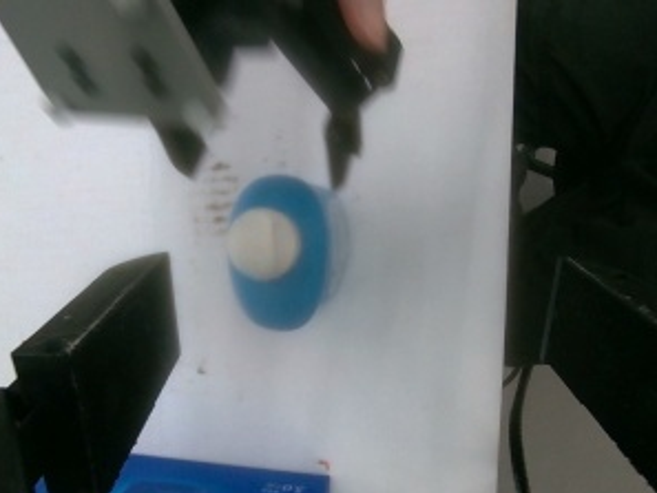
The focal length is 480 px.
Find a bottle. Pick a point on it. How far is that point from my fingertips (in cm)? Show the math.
Where the fingertips would meet: at (353, 297), depth ≈ 11.4 cm
Bottle: at (279, 248), depth ≈ 21.5 cm
Forward = object depth − fingertip depth = 21.5 − 11.4 = 10.1 cm
Right of the fingertips ≈ -2.4 cm
Down from the fingertips ≈ -1.5 cm
Straight-line distance = √(forward² + right² + down²) = √(10.1² + (-2.4)² + (-1.5)²) = 10.5 cm
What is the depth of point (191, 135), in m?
0.226
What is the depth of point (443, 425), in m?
0.402
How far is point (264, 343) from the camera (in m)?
0.419
